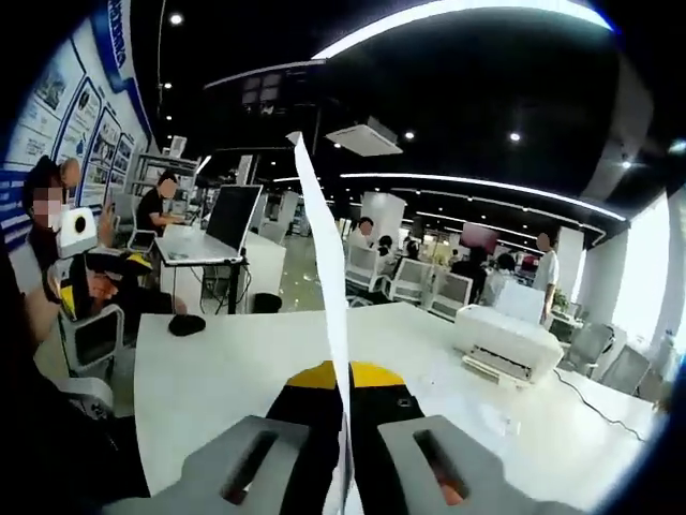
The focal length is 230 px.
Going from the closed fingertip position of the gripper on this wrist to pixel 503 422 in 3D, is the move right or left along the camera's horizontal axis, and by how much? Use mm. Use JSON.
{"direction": "right", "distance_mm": 343}

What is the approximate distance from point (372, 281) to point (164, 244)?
99.71 inches

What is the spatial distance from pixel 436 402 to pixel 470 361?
26.4 centimetres

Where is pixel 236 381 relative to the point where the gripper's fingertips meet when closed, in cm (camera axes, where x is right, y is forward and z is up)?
(-20.7, 21.0, -16.5)

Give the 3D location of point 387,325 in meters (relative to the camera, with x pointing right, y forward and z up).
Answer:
(0.166, 0.817, -0.243)

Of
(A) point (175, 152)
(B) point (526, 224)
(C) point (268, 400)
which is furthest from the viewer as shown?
(B) point (526, 224)

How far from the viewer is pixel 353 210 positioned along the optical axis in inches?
221.00

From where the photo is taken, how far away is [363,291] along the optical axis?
319.7 cm

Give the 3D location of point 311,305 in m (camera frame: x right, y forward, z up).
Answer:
(-0.431, 2.982, -0.594)

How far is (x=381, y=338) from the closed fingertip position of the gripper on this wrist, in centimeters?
60.5

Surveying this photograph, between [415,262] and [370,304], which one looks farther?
[370,304]

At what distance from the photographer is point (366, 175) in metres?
5.025

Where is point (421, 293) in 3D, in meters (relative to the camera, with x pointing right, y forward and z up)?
(0.992, 2.731, -0.411)

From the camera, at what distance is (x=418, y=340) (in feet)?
2.389

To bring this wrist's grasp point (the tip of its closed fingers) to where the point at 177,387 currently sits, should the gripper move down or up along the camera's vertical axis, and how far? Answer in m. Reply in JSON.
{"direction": "down", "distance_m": 0.157}

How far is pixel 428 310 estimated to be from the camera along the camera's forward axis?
2533 millimetres

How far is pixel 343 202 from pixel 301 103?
5.017m

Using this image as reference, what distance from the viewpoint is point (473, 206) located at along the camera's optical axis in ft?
16.347

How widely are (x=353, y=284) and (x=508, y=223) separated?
4.682 m

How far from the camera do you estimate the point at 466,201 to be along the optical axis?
501.7 centimetres

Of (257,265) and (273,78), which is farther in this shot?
(257,265)

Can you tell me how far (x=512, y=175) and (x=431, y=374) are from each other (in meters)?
4.290

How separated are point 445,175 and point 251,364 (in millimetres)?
4469

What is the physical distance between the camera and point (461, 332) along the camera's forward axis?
2.203 ft

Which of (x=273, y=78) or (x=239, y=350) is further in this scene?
(x=273, y=78)

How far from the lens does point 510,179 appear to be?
10.637 ft

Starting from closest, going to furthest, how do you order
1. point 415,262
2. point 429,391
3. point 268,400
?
point 268,400 → point 429,391 → point 415,262
